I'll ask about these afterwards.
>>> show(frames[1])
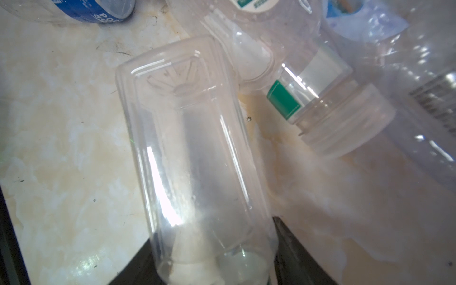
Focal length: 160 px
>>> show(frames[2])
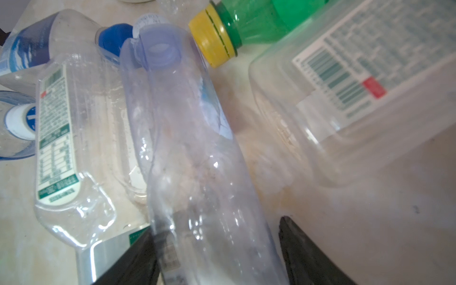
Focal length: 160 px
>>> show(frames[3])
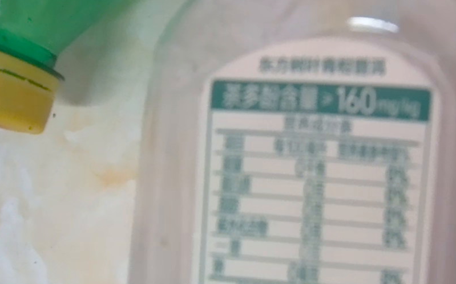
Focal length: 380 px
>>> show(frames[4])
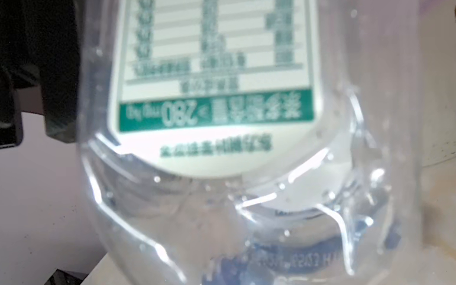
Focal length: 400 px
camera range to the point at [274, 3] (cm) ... 6
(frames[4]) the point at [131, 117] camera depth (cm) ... 6
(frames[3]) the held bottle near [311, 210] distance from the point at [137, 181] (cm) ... 10
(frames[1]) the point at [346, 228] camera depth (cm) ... 10
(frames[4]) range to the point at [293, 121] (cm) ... 5
